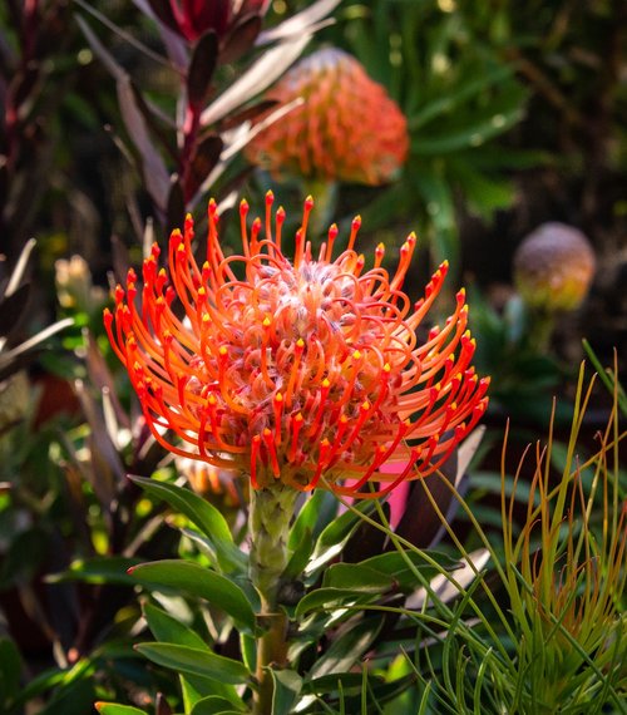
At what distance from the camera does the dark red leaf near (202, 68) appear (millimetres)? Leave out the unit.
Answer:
545
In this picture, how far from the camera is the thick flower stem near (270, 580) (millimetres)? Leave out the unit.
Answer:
457
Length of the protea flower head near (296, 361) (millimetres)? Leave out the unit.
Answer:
109
